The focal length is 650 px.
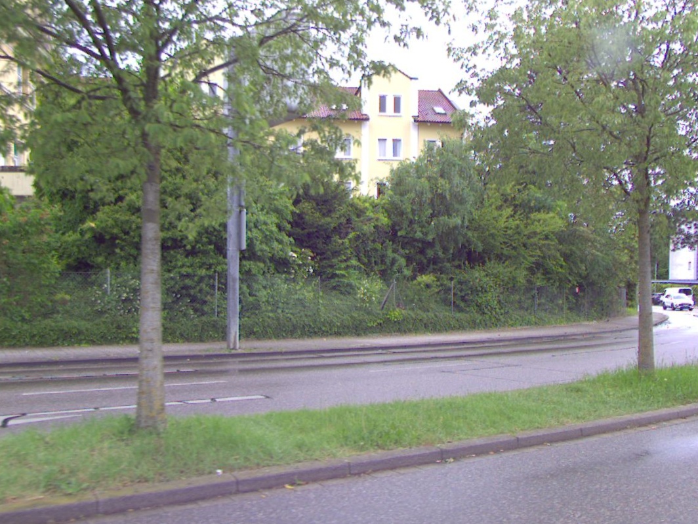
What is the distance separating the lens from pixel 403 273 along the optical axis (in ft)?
80.3

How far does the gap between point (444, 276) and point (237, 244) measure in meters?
10.5

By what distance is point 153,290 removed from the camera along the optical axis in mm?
5363

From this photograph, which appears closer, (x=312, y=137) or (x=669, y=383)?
(x=312, y=137)

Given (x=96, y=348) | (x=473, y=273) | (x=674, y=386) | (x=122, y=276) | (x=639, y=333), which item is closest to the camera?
(x=674, y=386)

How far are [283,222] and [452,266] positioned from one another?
7.92m

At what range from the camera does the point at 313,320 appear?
1830 cm

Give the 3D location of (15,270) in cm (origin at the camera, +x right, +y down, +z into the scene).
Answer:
(-755, 17, 1429)

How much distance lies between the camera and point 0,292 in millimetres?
13881

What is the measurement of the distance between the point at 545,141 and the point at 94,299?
11264 mm

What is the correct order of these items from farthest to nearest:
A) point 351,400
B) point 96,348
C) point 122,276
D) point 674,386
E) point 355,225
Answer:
1. point 355,225
2. point 122,276
3. point 96,348
4. point 674,386
5. point 351,400

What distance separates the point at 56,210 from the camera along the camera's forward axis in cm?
1421

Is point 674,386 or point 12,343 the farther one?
point 12,343

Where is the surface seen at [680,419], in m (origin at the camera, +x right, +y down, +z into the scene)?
(3.92, 1.81, 7.79)

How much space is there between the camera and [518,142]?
386 inches

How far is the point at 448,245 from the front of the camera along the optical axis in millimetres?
23774

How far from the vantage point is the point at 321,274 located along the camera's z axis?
2143 centimetres

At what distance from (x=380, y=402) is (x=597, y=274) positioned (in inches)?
1063

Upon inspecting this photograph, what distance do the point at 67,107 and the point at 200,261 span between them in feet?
38.4

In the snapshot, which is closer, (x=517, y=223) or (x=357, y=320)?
(x=357, y=320)

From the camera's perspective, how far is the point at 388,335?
18.6m

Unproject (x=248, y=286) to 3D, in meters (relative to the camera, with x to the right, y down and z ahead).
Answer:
(-2.86, 0.67, 18.15)

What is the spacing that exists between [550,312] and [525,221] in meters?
5.04
